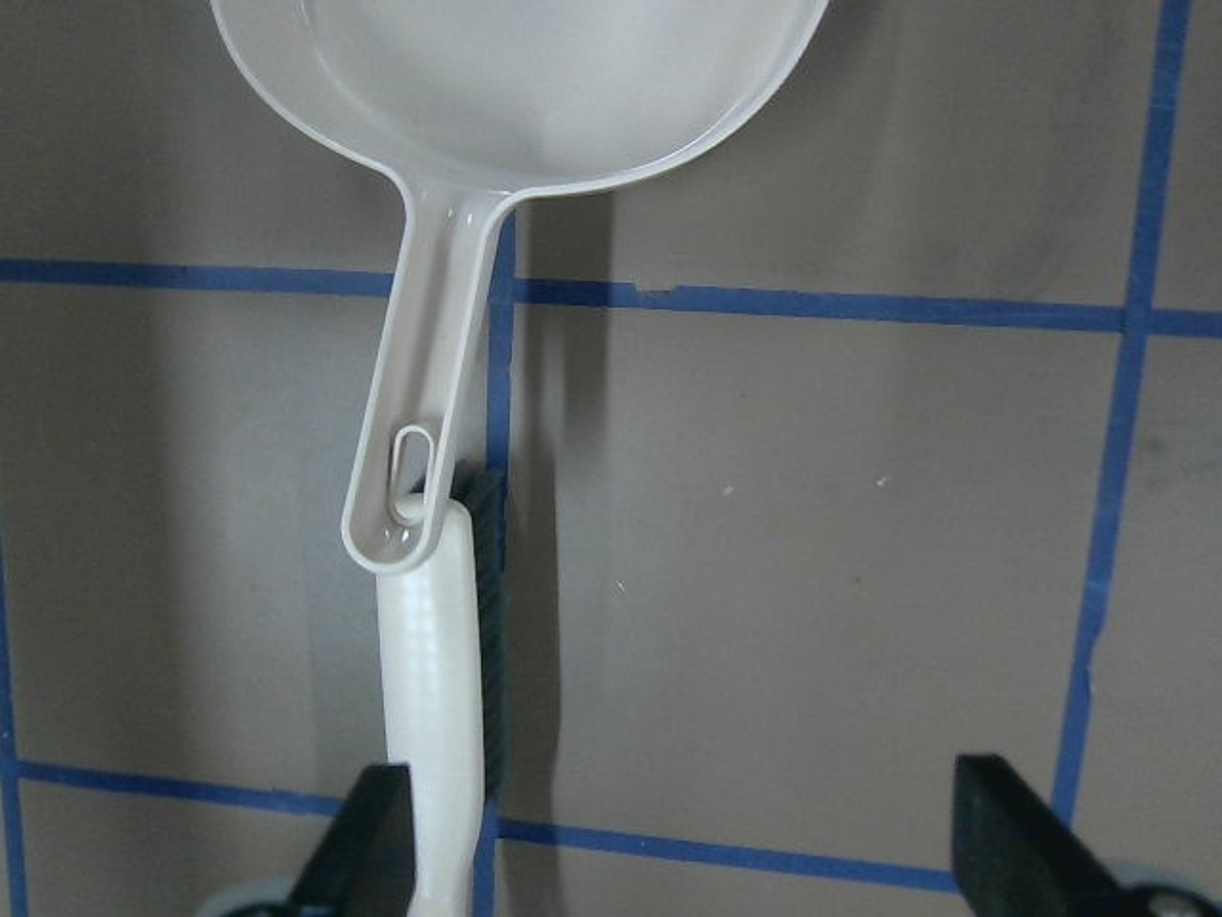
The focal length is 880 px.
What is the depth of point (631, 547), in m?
0.369
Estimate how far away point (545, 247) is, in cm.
35.3
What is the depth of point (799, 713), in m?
0.372
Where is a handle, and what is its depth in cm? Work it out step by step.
Location: (443, 272)
Edges: (388, 573), (455, 187)
Size in pixels = √((455 - 388)² + (573 - 187)²) = 392 px
Physical size ≈ 12.9 cm
Distance from the camera = focal length · physical size / size in pixels = 880 · 12.9 / 392 = 29.0 cm
